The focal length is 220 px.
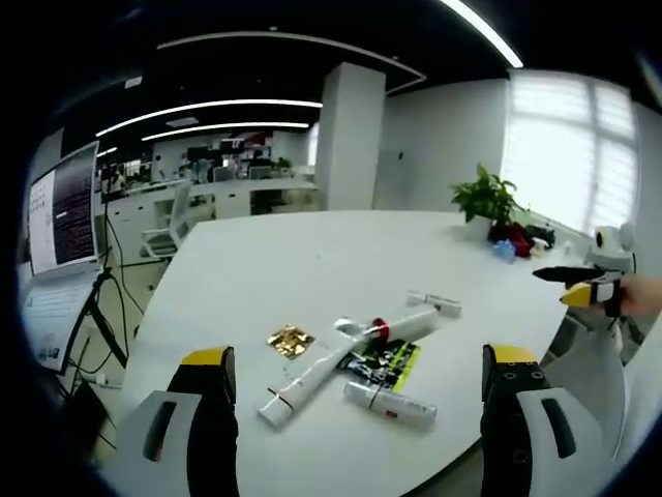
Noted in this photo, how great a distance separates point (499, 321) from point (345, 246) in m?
0.529

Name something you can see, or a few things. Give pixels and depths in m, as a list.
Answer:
- green-black packet [381, 364]: 0.307 m

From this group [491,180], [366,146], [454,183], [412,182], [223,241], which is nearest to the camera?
[223,241]

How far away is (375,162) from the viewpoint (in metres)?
2.894

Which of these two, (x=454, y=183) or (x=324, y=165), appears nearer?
(x=454, y=183)

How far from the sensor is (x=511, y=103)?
1486mm

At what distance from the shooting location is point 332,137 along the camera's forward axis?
8.164 ft

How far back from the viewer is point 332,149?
2548 millimetres

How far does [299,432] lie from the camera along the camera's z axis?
194 mm

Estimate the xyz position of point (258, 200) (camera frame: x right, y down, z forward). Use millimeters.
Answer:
(-1440, -835, 3052)

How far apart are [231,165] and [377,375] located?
4601 millimetres

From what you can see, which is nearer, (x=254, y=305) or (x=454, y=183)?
(x=254, y=305)

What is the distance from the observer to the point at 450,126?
2287mm

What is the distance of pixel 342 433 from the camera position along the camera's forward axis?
20.0cm

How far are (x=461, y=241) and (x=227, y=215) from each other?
215.1 cm

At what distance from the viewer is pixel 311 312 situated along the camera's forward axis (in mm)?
418

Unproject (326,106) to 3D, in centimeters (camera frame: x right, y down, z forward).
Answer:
(-36.2, -206.6, 251.7)

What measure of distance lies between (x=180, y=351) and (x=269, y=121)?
6344 mm
